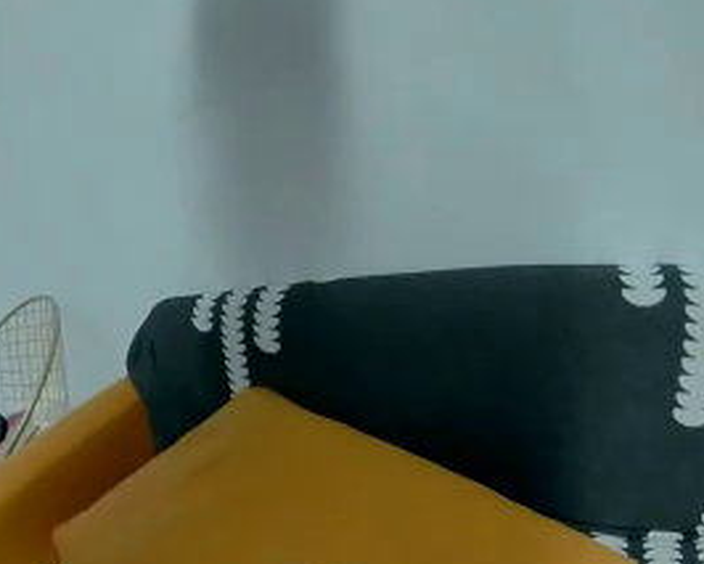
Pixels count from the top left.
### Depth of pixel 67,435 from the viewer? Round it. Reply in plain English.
The range from the camera to pixel 67,435 is 0.53 metres.

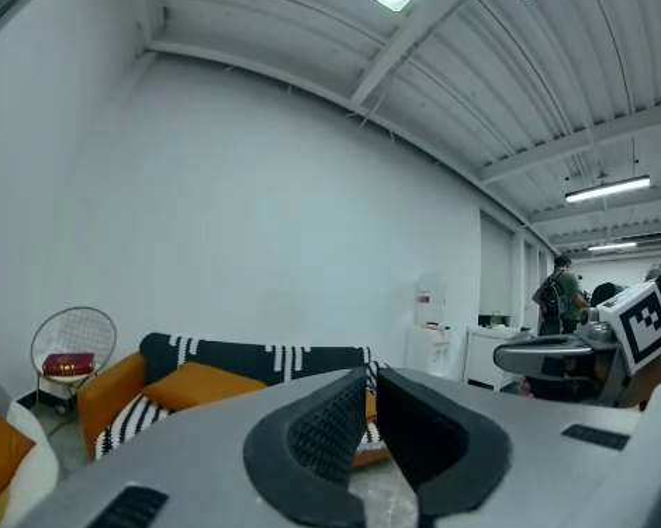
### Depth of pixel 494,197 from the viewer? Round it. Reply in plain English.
The range from the camera to pixel 494,197 is 2.45 metres.

